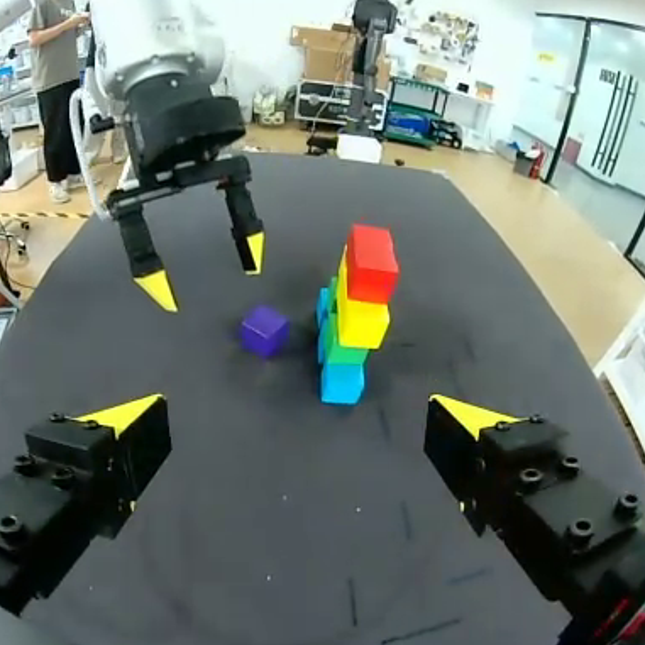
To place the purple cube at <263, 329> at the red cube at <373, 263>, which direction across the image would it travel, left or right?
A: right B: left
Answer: A: right
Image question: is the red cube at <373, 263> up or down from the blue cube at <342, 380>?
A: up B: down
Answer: A: up
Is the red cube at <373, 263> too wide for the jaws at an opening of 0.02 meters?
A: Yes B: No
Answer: A: Yes
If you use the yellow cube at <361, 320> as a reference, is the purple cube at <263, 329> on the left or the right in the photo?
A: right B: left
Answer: B: left
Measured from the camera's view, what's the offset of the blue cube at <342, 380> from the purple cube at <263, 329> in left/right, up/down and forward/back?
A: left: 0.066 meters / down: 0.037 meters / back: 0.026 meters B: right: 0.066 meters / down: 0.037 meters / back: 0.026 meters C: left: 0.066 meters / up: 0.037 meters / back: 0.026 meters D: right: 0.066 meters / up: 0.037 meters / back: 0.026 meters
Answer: B: right: 0.066 meters / down: 0.037 meters / back: 0.026 meters
